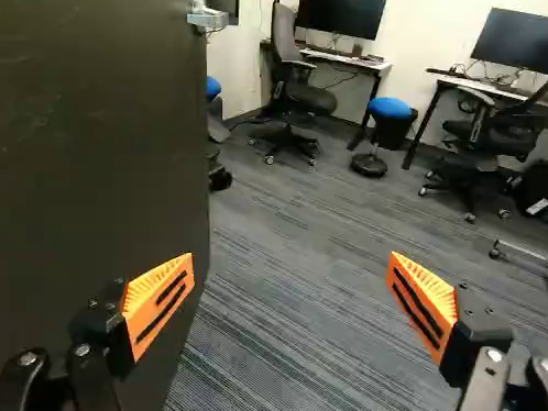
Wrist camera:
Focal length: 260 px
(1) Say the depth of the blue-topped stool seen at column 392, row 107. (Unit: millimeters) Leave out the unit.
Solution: 1852
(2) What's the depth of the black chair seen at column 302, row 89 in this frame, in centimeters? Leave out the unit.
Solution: 201.9
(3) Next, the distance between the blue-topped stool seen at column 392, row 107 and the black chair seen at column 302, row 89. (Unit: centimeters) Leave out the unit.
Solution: 68.6
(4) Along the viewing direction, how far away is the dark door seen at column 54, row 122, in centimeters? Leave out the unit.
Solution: 29.3
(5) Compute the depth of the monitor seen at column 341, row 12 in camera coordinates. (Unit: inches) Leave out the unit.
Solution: 92.8
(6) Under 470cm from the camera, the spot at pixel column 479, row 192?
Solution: Yep.
